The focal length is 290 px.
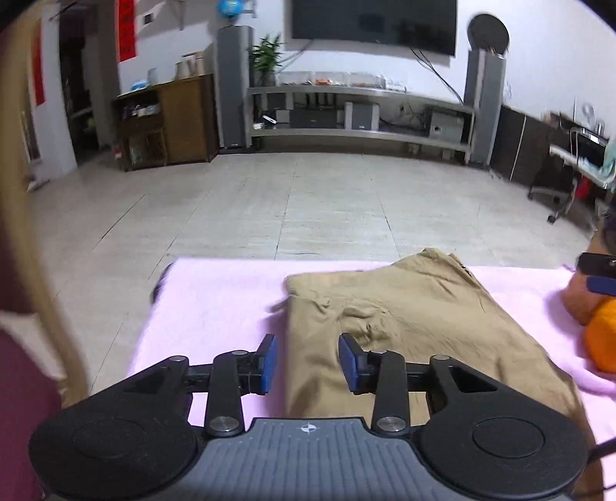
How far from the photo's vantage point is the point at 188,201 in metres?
1.348

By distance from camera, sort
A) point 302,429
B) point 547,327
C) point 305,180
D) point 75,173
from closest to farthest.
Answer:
point 302,429, point 547,327, point 305,180, point 75,173

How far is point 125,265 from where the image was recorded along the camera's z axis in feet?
3.118

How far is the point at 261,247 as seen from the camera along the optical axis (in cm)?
105.0

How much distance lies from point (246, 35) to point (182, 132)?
2.767 ft

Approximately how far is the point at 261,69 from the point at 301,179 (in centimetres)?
98.1

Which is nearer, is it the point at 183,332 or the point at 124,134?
the point at 183,332

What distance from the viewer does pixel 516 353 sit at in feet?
0.770

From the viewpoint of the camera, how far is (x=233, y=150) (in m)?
1.946

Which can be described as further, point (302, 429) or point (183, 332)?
point (183, 332)

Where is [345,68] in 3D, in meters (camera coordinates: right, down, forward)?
(0.278, -1.478, 1.710)

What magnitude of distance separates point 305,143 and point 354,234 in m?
1.252

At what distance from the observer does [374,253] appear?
1.040 m

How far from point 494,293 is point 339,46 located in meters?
2.105

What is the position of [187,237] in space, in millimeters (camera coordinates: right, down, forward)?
(-496, -129, 1093)

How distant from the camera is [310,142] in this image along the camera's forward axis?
81.06 inches

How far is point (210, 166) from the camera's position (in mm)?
1748
